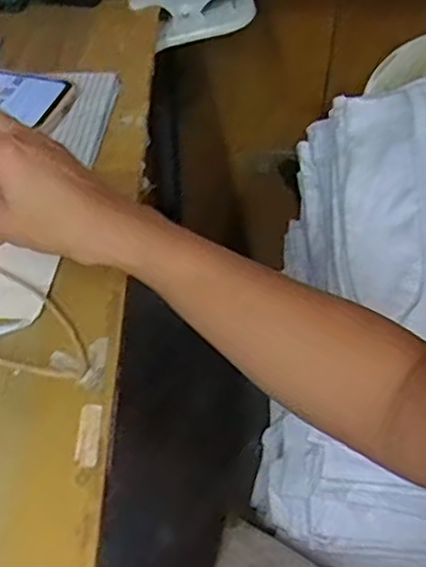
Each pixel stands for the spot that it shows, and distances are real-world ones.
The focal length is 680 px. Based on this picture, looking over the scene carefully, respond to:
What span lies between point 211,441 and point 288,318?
57.9 centimetres

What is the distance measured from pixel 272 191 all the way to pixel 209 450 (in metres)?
0.534

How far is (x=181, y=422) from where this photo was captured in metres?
0.918

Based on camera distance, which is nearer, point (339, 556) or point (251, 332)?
point (251, 332)

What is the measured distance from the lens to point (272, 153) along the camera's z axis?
120.5 centimetres

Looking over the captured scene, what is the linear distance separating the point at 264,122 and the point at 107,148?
64.9 centimetres

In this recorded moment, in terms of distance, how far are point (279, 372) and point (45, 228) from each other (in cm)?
14.9

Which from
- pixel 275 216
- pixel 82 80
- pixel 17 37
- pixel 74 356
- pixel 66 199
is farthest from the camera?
pixel 275 216

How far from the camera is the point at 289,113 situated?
1.150m

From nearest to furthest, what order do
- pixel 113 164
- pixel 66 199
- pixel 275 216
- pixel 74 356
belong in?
pixel 66 199, pixel 74 356, pixel 113 164, pixel 275 216

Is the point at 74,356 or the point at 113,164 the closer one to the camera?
the point at 74,356

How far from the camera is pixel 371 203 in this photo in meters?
0.696

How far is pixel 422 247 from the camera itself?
26.59 inches

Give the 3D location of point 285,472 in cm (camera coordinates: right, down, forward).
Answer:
(7.5, 19.8, 73.0)

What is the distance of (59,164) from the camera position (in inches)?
14.01

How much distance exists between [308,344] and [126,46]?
42.4cm

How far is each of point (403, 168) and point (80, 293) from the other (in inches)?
15.83

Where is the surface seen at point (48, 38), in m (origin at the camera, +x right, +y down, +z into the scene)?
(-0.170, -0.255, 0.686)

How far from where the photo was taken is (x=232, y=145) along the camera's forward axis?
1.198 m

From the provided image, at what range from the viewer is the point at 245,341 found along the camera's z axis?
1.230 feet

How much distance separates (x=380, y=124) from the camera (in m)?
0.734

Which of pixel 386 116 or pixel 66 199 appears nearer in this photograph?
pixel 66 199

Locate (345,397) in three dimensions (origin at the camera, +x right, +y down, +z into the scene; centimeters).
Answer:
(7.1, 6.1, 37.4)
